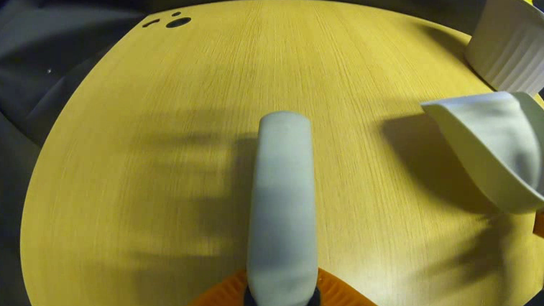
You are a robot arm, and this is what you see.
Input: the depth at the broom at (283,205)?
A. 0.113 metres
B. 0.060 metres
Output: A.
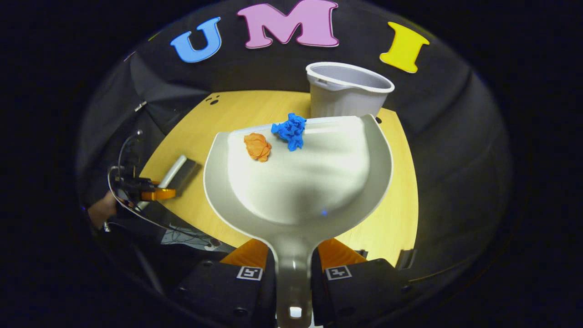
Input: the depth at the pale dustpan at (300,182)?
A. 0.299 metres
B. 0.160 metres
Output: B.
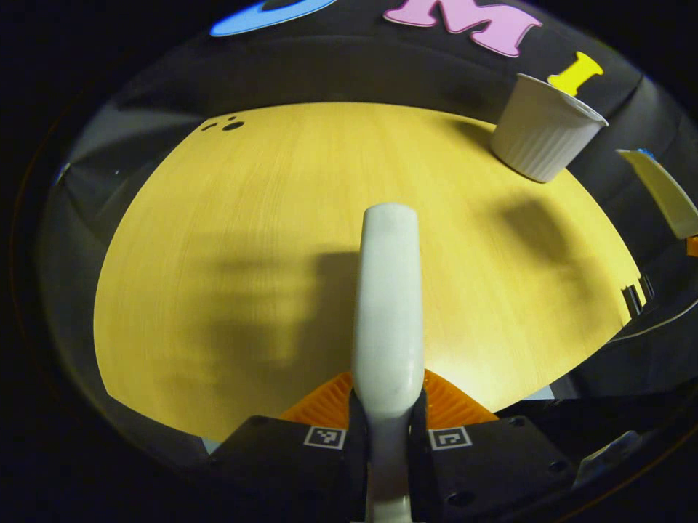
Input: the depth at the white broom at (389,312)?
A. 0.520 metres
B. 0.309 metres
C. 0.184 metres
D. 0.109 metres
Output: D.
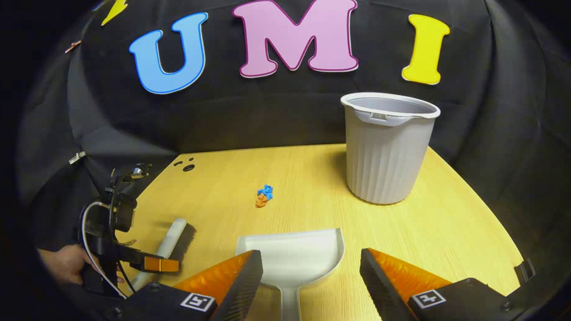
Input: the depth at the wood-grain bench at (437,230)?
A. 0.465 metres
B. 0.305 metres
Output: B.
